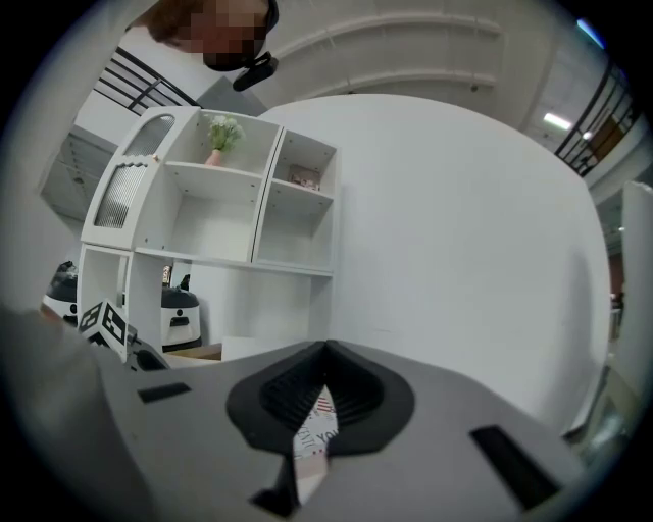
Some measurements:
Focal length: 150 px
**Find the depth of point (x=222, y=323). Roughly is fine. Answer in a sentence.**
The depth of point (x=222, y=323) is 109 centimetres.

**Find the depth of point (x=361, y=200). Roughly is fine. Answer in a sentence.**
The depth of point (x=361, y=200) is 81 centimetres.

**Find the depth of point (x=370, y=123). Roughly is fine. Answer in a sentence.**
The depth of point (x=370, y=123) is 89 centimetres.

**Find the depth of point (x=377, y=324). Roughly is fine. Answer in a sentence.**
The depth of point (x=377, y=324) is 68 centimetres.

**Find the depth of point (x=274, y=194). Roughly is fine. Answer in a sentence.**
The depth of point (x=274, y=194) is 57 centimetres.

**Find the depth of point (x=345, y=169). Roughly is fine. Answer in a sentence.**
The depth of point (x=345, y=169) is 89 centimetres.

